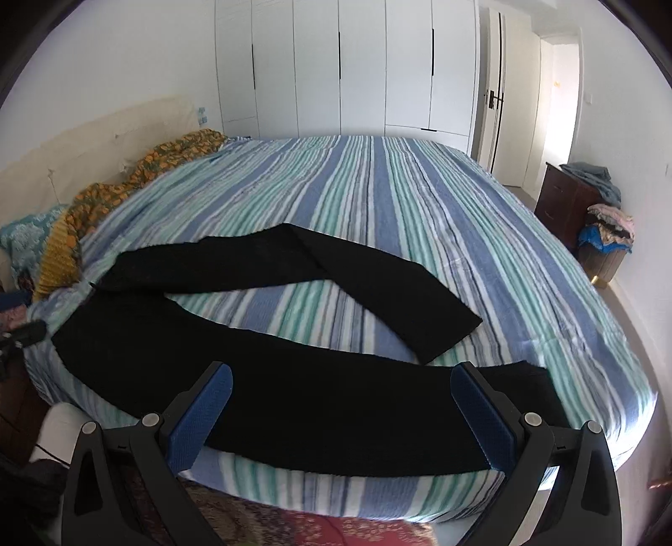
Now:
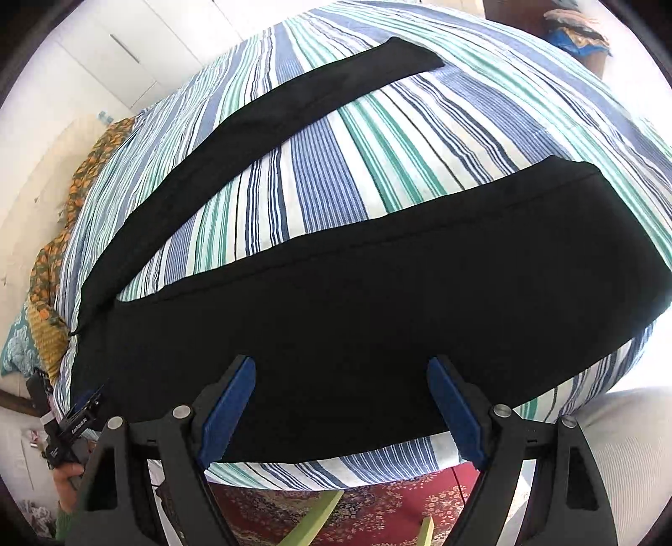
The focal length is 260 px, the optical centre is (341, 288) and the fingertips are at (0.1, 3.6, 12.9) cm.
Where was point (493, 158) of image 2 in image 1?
[492, 352]
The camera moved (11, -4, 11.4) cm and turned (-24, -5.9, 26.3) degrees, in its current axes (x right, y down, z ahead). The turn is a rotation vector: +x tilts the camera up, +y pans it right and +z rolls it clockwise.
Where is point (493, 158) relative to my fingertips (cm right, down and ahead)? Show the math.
Same point in image 1: (492, 352)
Lens distortion: too large to triangulate
Depth by eye ≈ 16.0 cm
Right of the camera ≈ 12.0 cm
Down from the camera ≈ -10.3 cm
From the fingertips = (right, down, depth) - fingertips = (12.0, -10.3, 16.0) - (0.1, 3.6, 12.9) = (11.9, -13.9, 3.1) cm
Is that point where the fingertips would close? no
